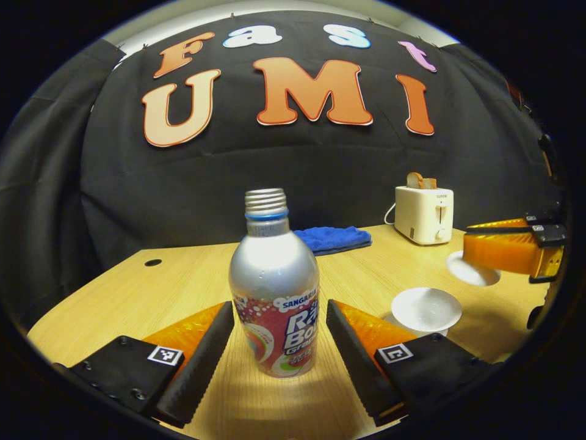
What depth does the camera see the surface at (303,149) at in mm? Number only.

517

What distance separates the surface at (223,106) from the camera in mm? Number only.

452

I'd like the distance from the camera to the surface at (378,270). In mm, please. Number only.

334

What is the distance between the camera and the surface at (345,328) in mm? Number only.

101

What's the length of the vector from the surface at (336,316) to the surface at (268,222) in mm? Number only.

89

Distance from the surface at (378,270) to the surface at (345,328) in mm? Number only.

269

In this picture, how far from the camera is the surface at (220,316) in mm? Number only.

114

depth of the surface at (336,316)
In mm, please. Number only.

120

